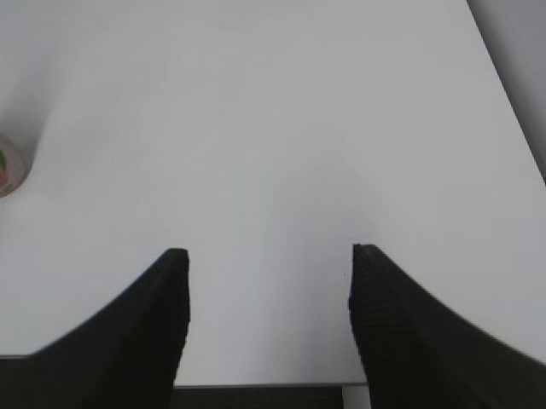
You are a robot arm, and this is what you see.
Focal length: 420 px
Looking down the gripper's axis, the fingertips are behind the bottle @ column 14, row 170 by 29.2 cm.
For alignment with the bottle @ column 14, row 170, the direction of travel is left.
